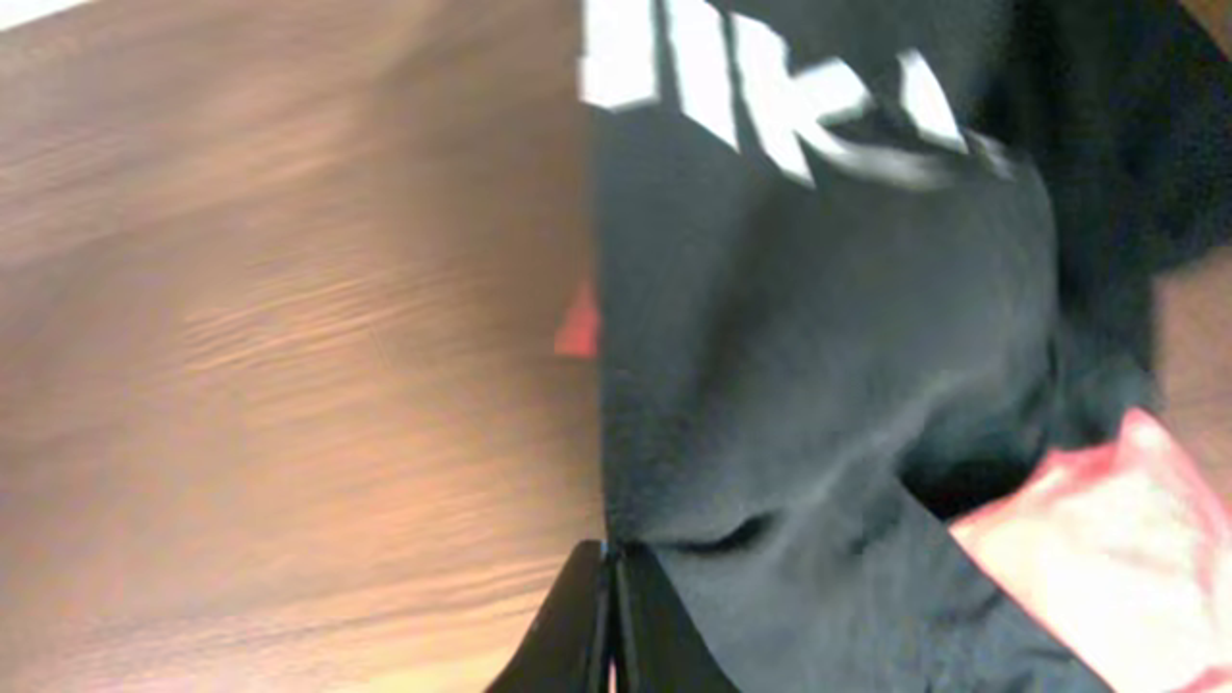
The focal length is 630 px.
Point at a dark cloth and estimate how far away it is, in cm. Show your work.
Position in the image: (871, 337)
Opposite edges: (601, 346), (1148, 346)
Size in pixels = 1148 − 601 = 547 px
Real size ≈ 27.3 cm
Depth = focal length × real size / size in pixels = 630 × 27.3 / 547 = 31.4 cm
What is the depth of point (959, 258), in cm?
30.4
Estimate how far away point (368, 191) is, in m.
0.355
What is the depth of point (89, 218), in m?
0.369
